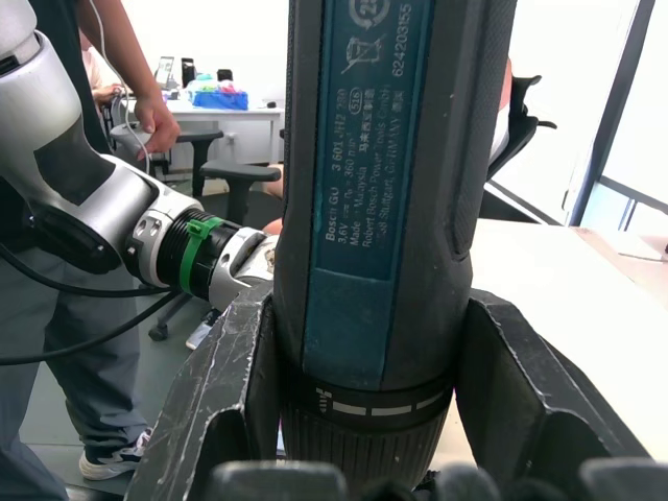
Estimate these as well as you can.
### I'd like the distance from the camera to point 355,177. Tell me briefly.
Point 355,177 sits 2.4 in from the camera.

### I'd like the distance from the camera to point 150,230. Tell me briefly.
Point 150,230 sits 10.5 in from the camera.

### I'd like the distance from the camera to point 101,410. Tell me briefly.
Point 101,410 sits 34.0 in from the camera.

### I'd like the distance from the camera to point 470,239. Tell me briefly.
Point 470,239 sits 2.7 in from the camera.

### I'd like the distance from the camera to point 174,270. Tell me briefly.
Point 174,270 sits 10.5 in from the camera.

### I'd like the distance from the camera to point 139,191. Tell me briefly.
Point 139,191 sits 10.7 in from the camera.

